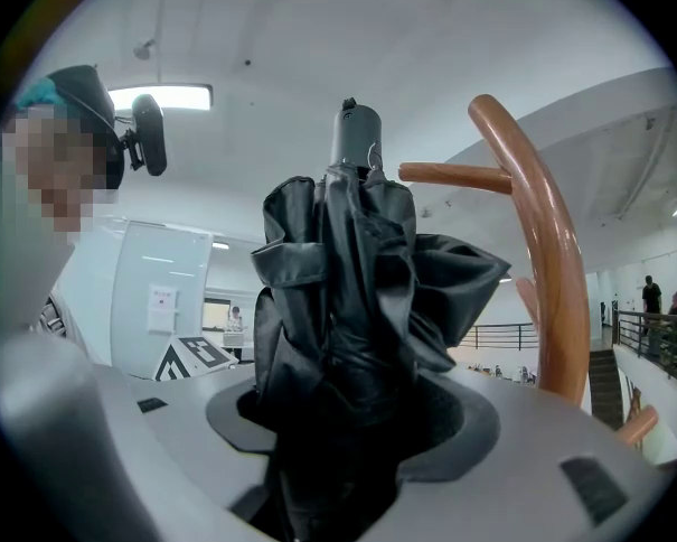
Of the spot at pixel (487, 309) and the spot at pixel (376, 253), the camera is closer to the spot at pixel (376, 253).
Of the spot at pixel (307, 270) and the spot at pixel (485, 366), the camera is closer to the spot at pixel (307, 270).
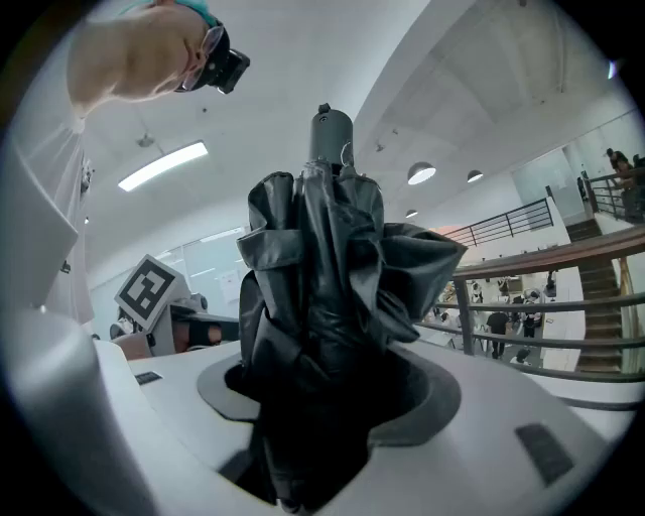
Of the spot at pixel (319, 225) and the spot at pixel (339, 128), the camera is closer to the spot at pixel (319, 225).
